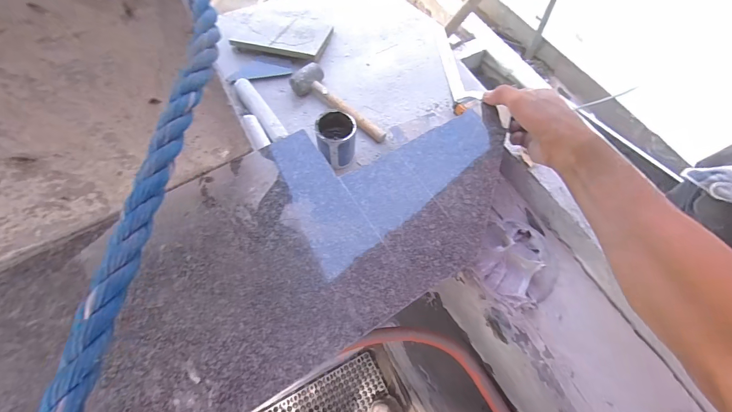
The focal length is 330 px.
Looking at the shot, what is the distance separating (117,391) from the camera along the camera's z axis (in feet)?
0.980

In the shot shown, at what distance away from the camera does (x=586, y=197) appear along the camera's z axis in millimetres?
351

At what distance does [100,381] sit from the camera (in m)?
0.300

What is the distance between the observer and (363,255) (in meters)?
0.357

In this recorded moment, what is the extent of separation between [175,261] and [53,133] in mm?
153

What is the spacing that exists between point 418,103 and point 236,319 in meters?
0.896

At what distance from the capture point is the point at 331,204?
15.15 inches

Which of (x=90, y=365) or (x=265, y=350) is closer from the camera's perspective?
(x=90, y=365)

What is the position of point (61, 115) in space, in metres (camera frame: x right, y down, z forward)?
(-0.247, -0.073, 0.270)

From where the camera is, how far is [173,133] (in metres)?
0.241

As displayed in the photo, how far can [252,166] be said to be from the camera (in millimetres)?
407

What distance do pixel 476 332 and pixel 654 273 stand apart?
21.4cm

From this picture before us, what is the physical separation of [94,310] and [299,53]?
101.9 cm

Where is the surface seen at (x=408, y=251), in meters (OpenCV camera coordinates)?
(0.046, 0.049, 0.358)

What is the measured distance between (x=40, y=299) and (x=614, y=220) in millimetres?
578

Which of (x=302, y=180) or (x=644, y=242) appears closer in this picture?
(x=644, y=242)

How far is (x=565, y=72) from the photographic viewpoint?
2198mm

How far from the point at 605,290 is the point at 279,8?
1410mm

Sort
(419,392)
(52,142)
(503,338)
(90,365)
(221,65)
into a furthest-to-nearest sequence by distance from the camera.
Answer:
(419,392) → (221,65) → (503,338) → (52,142) → (90,365)

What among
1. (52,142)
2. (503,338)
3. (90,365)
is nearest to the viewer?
(90,365)

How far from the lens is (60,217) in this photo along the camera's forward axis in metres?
0.354

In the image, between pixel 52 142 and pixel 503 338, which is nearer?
pixel 52 142

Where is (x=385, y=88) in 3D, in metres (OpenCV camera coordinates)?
(0.065, -0.382, 1.080)
